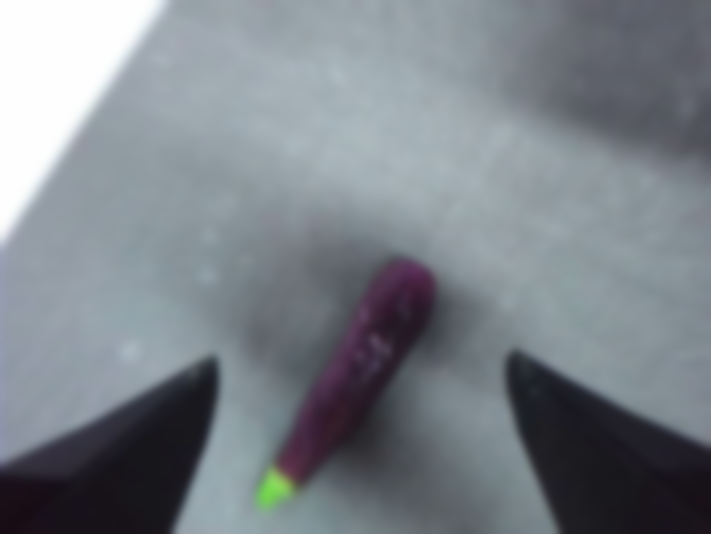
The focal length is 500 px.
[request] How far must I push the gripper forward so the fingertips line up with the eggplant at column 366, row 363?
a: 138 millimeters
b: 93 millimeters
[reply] a
